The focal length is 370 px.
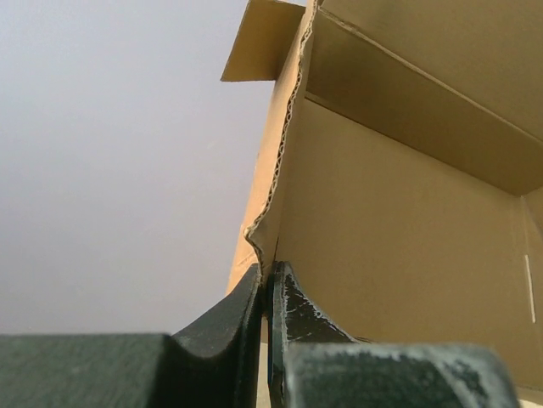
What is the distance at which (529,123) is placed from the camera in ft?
0.909

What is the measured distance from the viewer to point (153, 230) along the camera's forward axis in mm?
704

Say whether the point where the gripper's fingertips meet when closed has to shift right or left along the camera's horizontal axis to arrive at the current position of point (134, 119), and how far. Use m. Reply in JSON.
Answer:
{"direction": "left", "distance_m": 0.236}

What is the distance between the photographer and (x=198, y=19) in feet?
2.079

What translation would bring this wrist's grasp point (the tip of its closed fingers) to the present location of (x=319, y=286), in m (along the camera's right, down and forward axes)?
(0.029, 0.025, 0.072)

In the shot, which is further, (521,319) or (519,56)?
(521,319)

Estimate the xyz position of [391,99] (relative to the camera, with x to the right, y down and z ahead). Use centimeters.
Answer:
(8.8, -7.7, 26.3)

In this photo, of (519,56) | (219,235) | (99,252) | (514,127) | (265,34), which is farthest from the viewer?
(219,235)

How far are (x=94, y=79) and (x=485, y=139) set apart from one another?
1.905ft

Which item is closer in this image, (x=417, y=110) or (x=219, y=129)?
(x=417, y=110)

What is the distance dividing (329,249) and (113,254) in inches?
22.36

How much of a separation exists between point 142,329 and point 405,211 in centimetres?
65.0

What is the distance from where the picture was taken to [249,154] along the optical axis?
729 millimetres

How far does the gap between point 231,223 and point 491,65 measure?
58.0 centimetres

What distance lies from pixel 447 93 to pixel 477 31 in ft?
0.143

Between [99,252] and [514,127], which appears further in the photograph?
[99,252]

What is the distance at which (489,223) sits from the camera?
31.3cm

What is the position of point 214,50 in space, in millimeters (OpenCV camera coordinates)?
(-101, -273, 656)

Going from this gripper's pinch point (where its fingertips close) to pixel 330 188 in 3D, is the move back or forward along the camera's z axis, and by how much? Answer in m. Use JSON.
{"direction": "forward", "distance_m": 0.103}

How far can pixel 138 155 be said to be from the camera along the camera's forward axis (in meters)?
0.659

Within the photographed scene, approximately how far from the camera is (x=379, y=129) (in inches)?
11.33

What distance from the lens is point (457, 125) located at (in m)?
0.280

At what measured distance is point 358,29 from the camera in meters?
0.226

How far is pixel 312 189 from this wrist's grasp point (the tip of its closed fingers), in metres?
0.106

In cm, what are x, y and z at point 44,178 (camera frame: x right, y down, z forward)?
(-37.3, -4.1, 61.9)

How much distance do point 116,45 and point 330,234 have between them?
0.544 m

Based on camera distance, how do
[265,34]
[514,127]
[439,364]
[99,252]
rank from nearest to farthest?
[439,364]
[265,34]
[514,127]
[99,252]
